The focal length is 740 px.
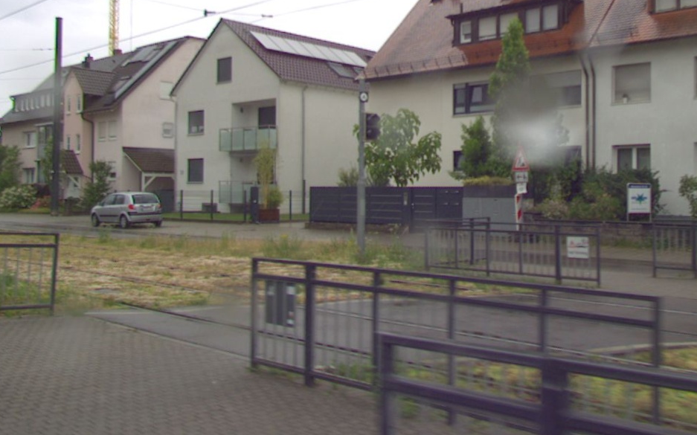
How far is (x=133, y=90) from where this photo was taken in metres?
50.6

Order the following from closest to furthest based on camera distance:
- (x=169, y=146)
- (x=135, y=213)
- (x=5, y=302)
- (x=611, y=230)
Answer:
(x=5, y=302) → (x=611, y=230) → (x=135, y=213) → (x=169, y=146)

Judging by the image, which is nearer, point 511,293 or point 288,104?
point 511,293

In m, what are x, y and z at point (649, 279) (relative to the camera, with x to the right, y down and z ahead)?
(5.13, 1.03, 12.31)

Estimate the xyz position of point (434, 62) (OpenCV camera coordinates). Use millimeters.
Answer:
(3636, -6391, 30953)

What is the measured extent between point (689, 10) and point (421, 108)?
11.9m

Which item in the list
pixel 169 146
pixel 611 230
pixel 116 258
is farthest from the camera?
pixel 169 146

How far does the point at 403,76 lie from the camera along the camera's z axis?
1237 inches

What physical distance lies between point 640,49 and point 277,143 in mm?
20591

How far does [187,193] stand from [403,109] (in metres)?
22.2

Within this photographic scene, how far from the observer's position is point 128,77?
5380cm

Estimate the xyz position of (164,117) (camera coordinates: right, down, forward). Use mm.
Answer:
(-12657, -6781, 52630)

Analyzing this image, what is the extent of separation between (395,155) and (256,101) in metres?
15.4

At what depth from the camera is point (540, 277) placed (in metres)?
12.4

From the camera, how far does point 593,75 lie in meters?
25.7

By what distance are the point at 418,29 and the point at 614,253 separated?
2461cm

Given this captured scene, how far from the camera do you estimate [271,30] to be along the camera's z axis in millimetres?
45067

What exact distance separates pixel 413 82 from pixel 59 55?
77.6 feet

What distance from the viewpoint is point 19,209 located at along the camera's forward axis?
52.5m

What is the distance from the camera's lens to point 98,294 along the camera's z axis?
11519 mm

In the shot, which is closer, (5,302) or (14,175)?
(5,302)

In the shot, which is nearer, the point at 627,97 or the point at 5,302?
the point at 5,302

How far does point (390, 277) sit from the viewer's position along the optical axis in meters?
13.4
